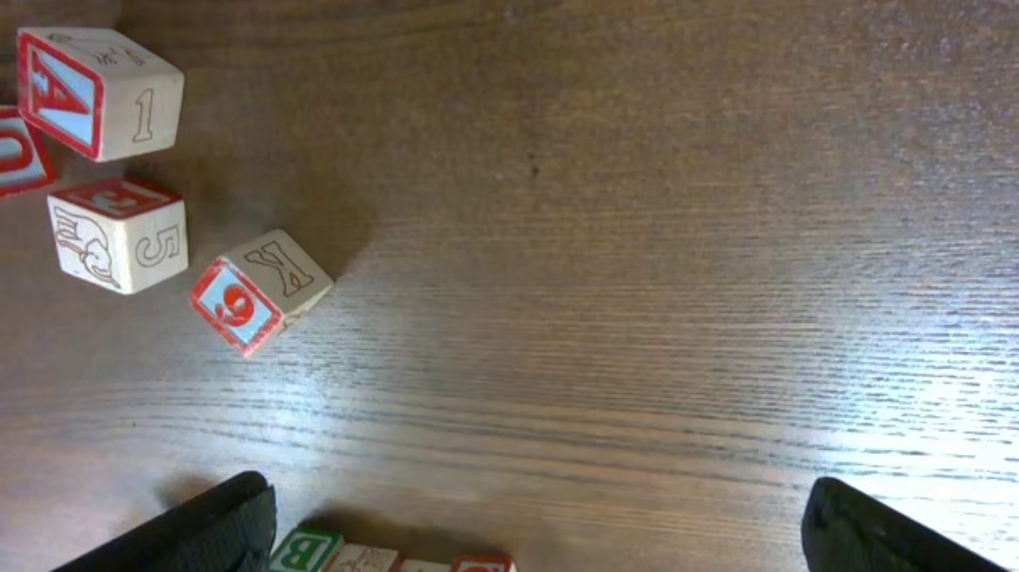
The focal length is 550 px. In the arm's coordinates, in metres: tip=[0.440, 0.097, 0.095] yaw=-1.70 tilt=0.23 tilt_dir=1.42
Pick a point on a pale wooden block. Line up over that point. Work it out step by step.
Pale wooden block: pixel (119, 219)
Going straight down, the gripper lands at: (609, 285)
Error right in the image ≈ -0.167 m
Error up in the image ≈ 0.019 m
Image right, in the arm's axes = (cos(yaw), sin(yaw)) = (cos(-1.70), sin(-1.70)) = (-0.129, -0.992)
Image up, in the arm's axes = (-sin(yaw), cos(yaw)) = (0.992, -0.129)
Move = error right · image right + error up · image up = -0.167 · (-0.129, -0.992) + 0.019 · (0.992, -0.129) = (0.040, 0.163) m
New position = tip + move = (0.440, 0.097) + (0.040, 0.163) = (0.480, 0.260) m
Distance to move = √(0.040² + 0.163²) = 0.168 m
Lined up before moving (within 0.02 m)? 0.168 ≥ 0.02, so no
